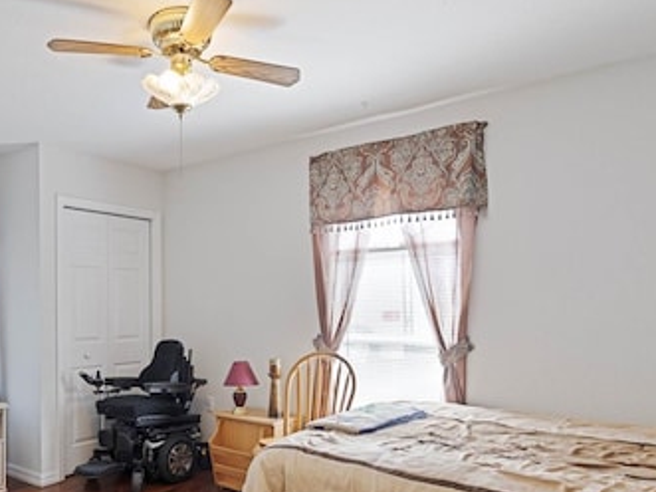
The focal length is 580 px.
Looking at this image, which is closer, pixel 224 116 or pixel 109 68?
pixel 109 68

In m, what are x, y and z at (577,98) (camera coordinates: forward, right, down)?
(3.45, 1.29, -0.76)

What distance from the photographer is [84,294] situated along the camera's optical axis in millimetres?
4342

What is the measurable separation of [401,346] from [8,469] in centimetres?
314

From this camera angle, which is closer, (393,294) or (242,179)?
(393,294)

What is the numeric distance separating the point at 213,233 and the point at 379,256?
1.53m

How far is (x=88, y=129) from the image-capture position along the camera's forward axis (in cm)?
389

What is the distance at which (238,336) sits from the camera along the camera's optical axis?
453 centimetres

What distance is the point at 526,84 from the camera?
141 inches

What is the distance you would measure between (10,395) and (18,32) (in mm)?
2853

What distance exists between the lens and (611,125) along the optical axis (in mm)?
3349

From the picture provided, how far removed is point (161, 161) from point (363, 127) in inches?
70.1

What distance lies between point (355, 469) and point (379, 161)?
2309 millimetres

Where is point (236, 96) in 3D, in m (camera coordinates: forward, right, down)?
(3.46, -0.56, -0.87)

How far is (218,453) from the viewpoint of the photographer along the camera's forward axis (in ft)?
13.0

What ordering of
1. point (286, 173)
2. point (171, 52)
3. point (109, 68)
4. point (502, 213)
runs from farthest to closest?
point (286, 173) → point (502, 213) → point (109, 68) → point (171, 52)

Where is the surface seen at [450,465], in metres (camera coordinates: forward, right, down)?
(2.17, 0.44, 0.82)

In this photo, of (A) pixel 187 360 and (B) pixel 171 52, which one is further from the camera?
(A) pixel 187 360

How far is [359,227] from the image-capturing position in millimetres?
4061

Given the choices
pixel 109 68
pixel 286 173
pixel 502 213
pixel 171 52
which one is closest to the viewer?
pixel 171 52

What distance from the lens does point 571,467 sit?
7.30ft

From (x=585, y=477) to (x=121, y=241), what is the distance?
3844 millimetres

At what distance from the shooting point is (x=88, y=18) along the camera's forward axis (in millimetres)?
2457
